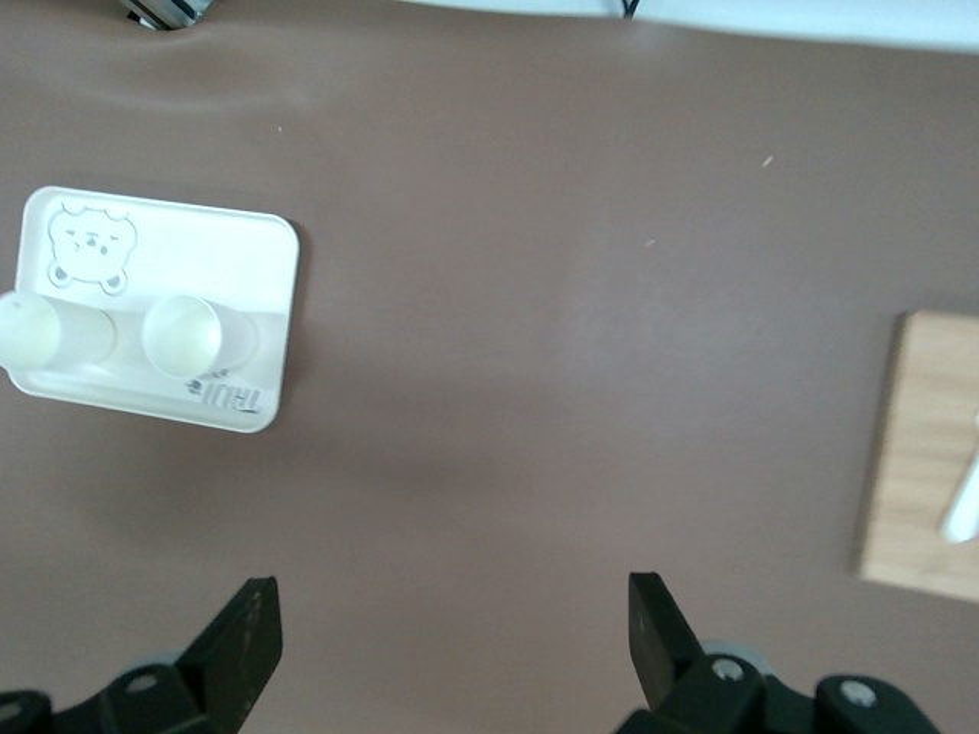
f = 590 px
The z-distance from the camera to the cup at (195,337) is 54.6 centimeters.
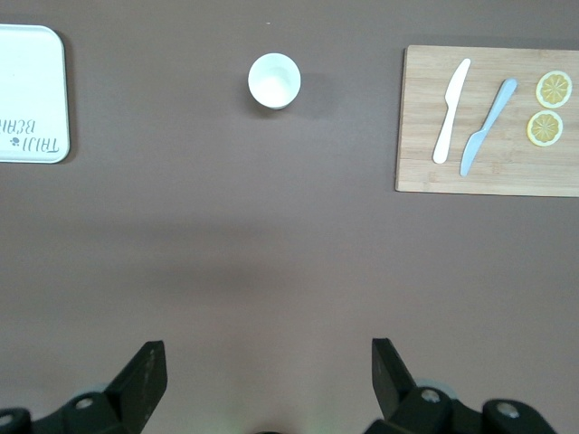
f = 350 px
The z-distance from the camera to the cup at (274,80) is 54.2 centimeters.
